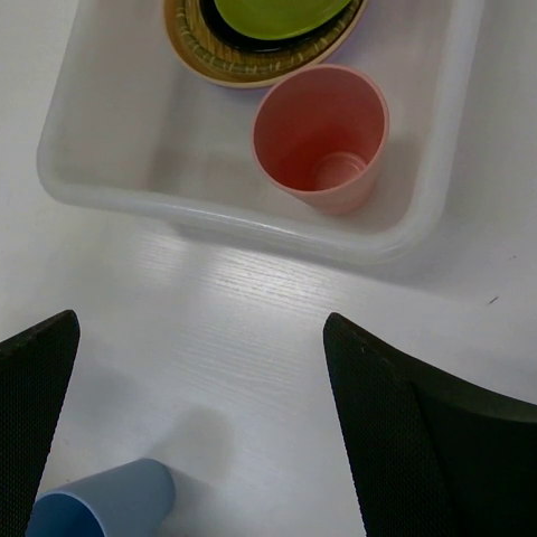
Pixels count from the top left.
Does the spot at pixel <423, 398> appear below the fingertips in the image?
yes
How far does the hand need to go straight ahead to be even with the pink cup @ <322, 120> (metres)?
0.222
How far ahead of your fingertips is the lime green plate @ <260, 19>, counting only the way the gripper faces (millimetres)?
344
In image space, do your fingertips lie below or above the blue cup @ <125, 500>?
above
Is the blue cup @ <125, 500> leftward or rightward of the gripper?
left
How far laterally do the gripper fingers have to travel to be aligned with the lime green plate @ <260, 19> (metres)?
right 0.043
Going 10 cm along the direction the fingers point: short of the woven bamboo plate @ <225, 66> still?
yes
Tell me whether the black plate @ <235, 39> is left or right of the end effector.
right
